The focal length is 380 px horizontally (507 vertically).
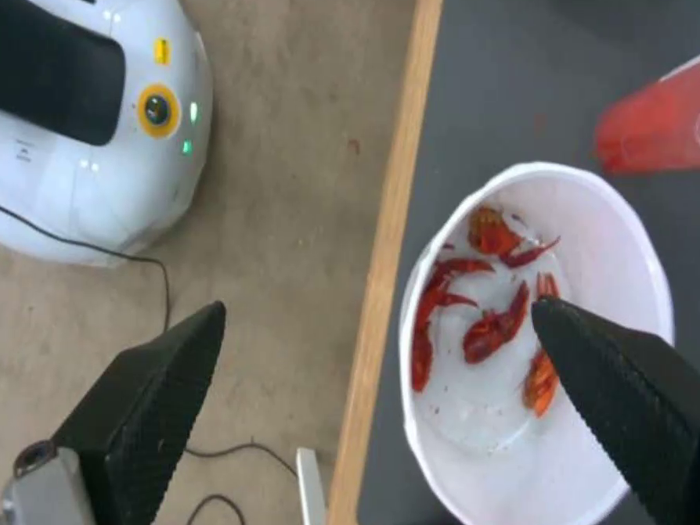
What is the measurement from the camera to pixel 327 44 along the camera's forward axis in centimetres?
115.9

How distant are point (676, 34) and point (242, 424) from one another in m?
1.173

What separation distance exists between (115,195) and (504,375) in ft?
2.734

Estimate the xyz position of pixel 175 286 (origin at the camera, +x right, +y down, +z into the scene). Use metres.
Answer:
(-0.523, 0.055, 1.127)

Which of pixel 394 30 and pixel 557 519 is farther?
pixel 394 30

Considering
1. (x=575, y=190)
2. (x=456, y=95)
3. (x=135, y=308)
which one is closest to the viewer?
(x=575, y=190)

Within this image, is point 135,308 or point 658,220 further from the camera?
point 135,308

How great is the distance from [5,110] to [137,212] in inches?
10.69

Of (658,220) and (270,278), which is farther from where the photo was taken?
(270,278)

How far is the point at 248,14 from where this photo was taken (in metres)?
1.125

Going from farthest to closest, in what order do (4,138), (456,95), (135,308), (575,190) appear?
(135,308) > (4,138) > (456,95) > (575,190)

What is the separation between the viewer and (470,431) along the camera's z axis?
1.314 feet

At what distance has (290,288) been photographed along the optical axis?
1.172 metres

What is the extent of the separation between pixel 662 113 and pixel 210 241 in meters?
1.068

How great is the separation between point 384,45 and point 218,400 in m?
0.973

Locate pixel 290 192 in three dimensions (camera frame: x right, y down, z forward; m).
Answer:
(-0.184, -0.161, 1.161)

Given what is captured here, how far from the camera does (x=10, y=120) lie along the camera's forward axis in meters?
0.785

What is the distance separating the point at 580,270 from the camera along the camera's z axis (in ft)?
1.230

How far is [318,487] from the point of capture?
3.248ft

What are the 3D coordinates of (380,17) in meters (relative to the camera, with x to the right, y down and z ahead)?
(0.095, -0.569, 1.178)

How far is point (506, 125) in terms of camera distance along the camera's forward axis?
38.5cm

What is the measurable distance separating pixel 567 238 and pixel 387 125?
2.901ft

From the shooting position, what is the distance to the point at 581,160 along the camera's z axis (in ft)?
1.313
